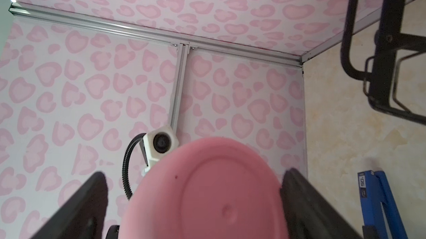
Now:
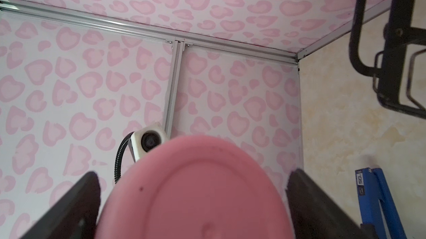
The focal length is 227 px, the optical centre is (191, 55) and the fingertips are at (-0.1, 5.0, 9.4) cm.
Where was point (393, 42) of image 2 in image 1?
[383, 48]
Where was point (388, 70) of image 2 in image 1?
[378, 75]
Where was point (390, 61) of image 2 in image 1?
[380, 66]
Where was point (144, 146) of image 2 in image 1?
[157, 147]
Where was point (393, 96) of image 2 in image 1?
[383, 99]
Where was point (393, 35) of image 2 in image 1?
[383, 41]
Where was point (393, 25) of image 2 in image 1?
[383, 32]
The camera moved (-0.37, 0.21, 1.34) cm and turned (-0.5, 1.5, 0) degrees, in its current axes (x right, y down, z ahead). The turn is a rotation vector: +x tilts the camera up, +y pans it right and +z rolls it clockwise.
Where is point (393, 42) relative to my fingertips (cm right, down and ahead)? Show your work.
Same point in image 1: (383, 48)
Lens distortion: small
With the camera's turn undone = (383, 48) rotated by (0.5, -1.5, 0) degrees = (373, 46)
Shift in x = 373 − 393 = -20 px
Pixels from centre = 373 − 191 = 182 px
Depth = (focal length × move right − pixels from centre × move ahead) ÷ shift = (227 × (-0.37) − 182 × 1.34) ÷ (-20) = (-83.99 − 243.88) ÷ (-20) = -327.87 ÷ (-20) = 16.4 cm
Right of the camera = (x − centre x) × depth ÷ focal length = (393 − 191) × 16.4 ÷ 227 = 14.6 cm
Down from the camera = (y − centre y) × depth ÷ focal length = (42 − 55) × 16.4 ÷ 227 = -0.9 cm
From the fingertips = (right, down, depth) − fingertips = (14.6, -0.9, 16.4) − (-0.1, 5.0, 9.4) = (14.7, -5.9, 7.0) cm
Between the fingers? no
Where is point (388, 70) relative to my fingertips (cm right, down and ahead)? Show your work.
Same point in image 1: (378, 75)
Lens distortion: small
With the camera's turn undone = (378, 75) rotated by (0.5, -1.5, 0) degrees = (368, 73)
Shift in x = 368 − 388 = -20 px
Pixels from centre = 368 − 191 = 177 px
Depth = (focal length × move right − pixels from centre × move ahead) ÷ shift = (227 × (-0.37) − 177 × 1.34) ÷ (-20) = (-83.99 − 237.18) ÷ (-20) = -321.17 ÷ (-20) = 16.1 cm
Right of the camera = (x − centre x) × depth ÷ focal length = (388 − 191) × 16.1 ÷ 227 = 14.0 cm
Down from the camera = (y − centre y) × depth ÷ focal length = (70 − 55) × 16.1 ÷ 227 = 1.1 cm
From the fingertips = (right, down, depth) − fingertips = (14.0, 1.1, 16.1) − (-0.1, 5.0, 9.4) = (14.1, -3.9, 6.7) cm
Between the fingers? no
